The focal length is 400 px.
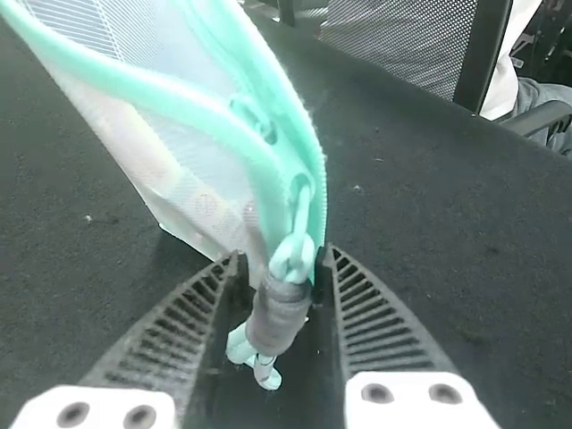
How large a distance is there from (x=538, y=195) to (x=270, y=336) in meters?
0.314

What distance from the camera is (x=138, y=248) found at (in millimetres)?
285

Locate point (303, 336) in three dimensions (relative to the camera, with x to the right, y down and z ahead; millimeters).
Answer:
(14, 78, 248)

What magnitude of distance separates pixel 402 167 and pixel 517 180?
0.336ft

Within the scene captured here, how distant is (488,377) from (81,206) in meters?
0.299

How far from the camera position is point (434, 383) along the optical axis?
7.9 centimetres

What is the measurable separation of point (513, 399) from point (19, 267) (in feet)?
1.035

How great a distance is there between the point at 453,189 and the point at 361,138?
0.097 m

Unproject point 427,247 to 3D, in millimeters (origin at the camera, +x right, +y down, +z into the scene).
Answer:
(110, 29, 305)

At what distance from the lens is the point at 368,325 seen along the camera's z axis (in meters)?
0.098

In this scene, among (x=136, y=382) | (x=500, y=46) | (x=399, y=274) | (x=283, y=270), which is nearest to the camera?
(x=136, y=382)

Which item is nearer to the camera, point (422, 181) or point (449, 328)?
point (449, 328)

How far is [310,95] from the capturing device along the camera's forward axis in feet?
1.440

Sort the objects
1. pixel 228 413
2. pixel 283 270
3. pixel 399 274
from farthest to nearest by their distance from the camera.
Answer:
pixel 399 274 > pixel 228 413 > pixel 283 270

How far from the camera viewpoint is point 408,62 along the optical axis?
0.639 m

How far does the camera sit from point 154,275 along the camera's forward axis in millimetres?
270

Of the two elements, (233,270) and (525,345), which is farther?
(525,345)

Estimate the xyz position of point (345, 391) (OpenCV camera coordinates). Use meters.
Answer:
(0.013, 0.036, 0.080)

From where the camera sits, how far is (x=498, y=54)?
516mm

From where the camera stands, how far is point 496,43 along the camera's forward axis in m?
0.503

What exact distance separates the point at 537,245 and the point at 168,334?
31.3 cm

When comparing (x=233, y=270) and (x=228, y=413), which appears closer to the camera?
(x=233, y=270)

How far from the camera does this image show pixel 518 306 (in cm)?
27.5
